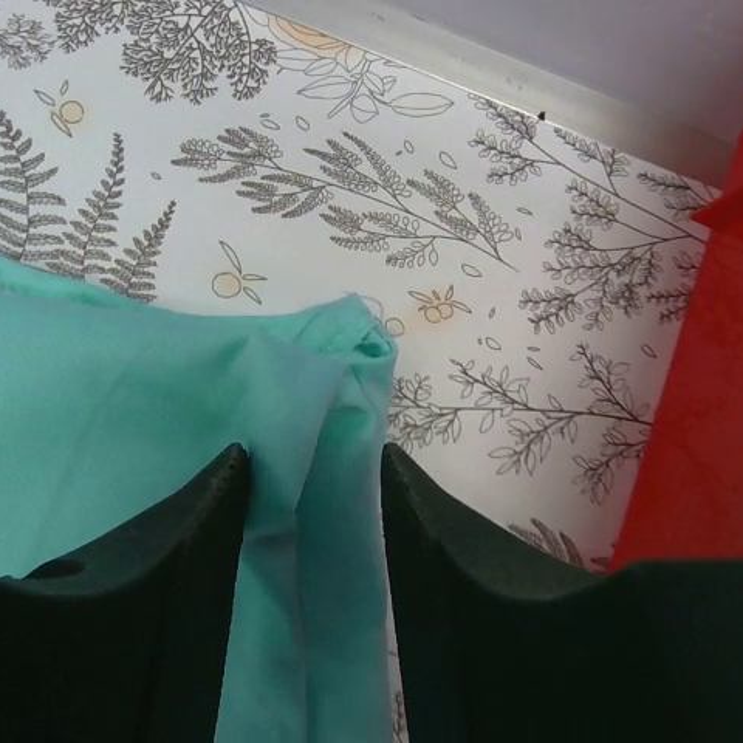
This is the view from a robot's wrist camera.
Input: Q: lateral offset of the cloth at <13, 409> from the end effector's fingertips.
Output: I need to move sideways to line up with the cloth at <13, 409>, and the move is 7.7 centimeters left.
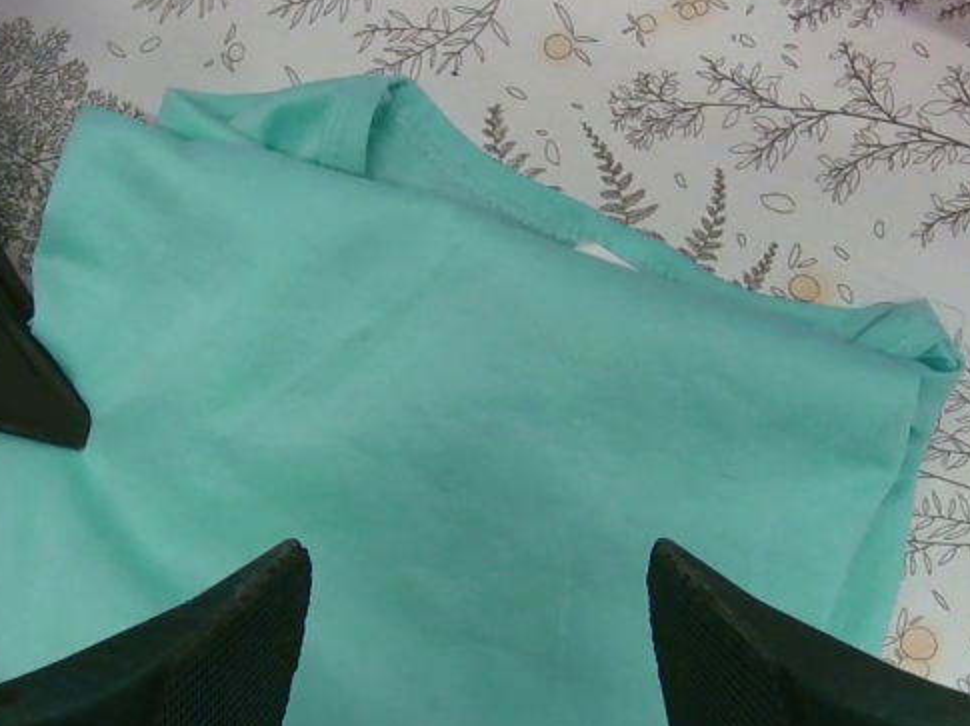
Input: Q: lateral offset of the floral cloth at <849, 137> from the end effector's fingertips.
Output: I need to move sideways to line up with the floral cloth at <849, 137>, and the move is 11.0 centimeters right.
